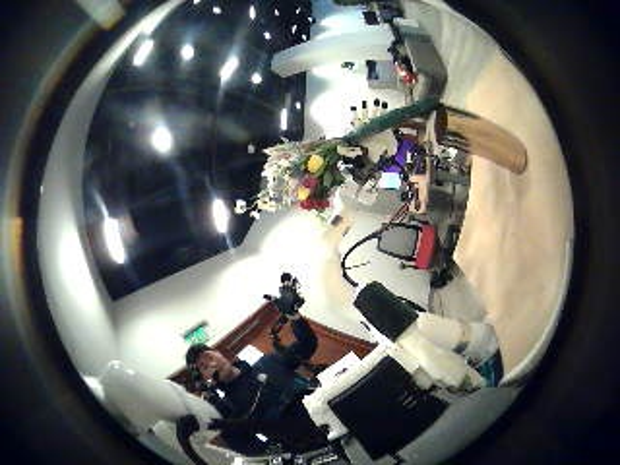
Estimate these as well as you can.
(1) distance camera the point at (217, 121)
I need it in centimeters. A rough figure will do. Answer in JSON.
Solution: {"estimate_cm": 197}
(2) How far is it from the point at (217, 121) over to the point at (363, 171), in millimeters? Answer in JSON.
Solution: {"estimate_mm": 2927}
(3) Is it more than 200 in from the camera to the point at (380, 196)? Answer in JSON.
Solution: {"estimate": false}
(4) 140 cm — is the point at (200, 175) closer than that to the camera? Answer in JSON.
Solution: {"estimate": false}
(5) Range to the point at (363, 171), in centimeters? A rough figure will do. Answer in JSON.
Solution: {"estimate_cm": 37}
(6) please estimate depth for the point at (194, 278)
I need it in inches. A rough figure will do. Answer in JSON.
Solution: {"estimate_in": 74}
